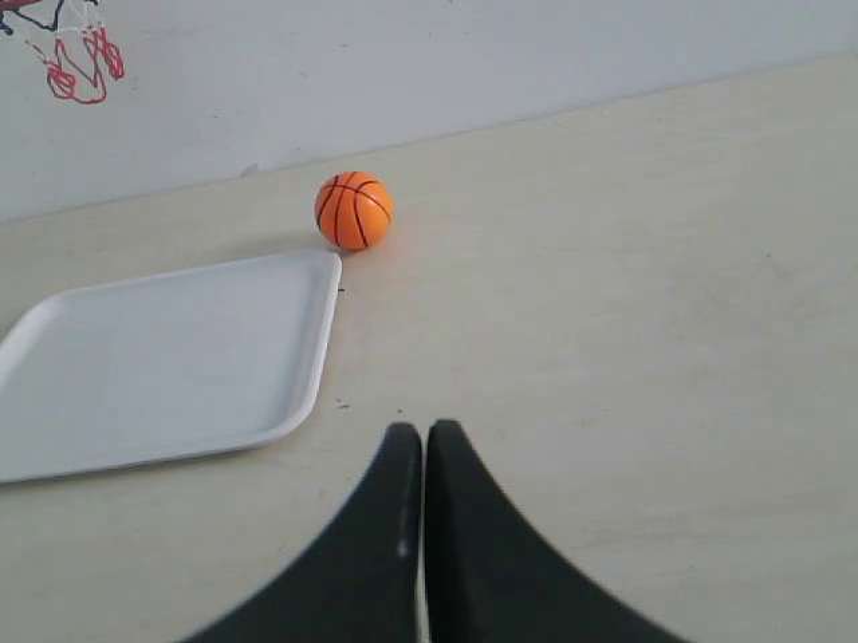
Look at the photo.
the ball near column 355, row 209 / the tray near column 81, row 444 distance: 23.9 cm
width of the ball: 6.0 cm
